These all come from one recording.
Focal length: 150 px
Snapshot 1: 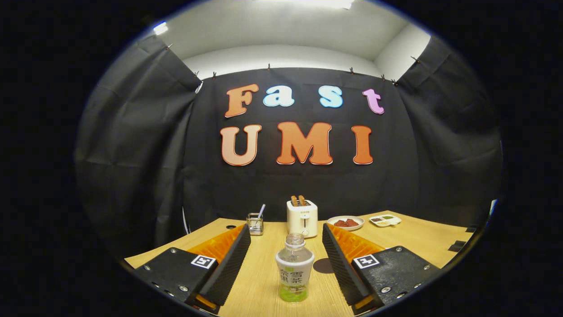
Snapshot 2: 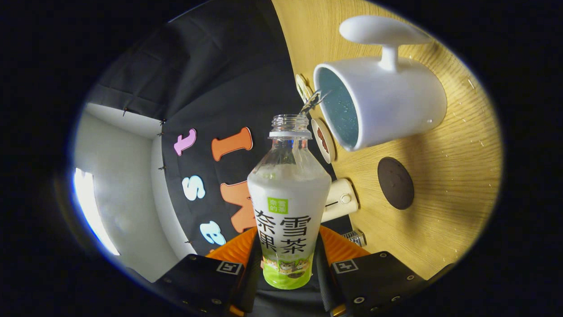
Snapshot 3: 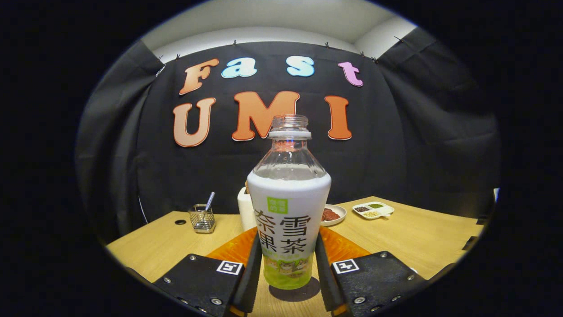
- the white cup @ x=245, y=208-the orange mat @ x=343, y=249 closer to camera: orange mat
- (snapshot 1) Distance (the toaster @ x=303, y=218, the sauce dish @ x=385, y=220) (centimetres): 46
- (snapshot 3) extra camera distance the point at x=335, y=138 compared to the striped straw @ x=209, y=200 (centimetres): 26
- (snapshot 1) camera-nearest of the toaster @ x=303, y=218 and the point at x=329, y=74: toaster @ x=303, y=218
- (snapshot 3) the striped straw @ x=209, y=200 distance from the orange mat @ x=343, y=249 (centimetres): 51
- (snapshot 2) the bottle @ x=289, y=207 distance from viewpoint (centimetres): 8
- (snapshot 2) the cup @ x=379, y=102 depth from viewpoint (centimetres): 7
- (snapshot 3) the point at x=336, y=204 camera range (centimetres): 67
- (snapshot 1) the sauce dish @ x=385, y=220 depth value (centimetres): 55
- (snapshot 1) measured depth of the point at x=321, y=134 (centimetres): 90
